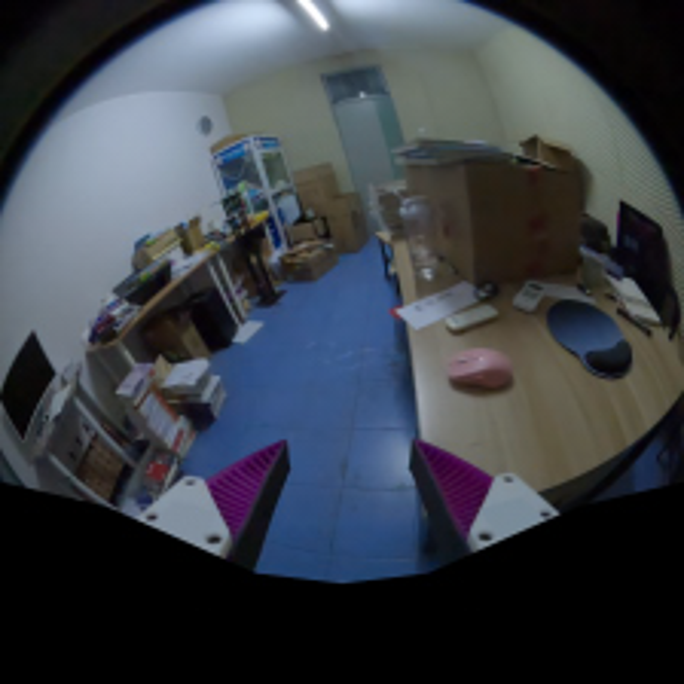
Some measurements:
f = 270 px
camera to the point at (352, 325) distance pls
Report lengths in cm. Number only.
194.1
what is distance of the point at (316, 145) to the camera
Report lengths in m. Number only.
3.063
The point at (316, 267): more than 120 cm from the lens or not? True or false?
true
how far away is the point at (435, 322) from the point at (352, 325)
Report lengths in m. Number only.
1.412
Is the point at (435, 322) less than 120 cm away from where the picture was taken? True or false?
true
